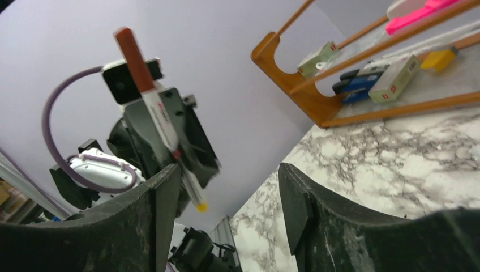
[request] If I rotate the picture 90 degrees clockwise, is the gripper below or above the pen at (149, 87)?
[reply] below
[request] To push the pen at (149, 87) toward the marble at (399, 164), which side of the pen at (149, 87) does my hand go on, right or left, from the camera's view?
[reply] left
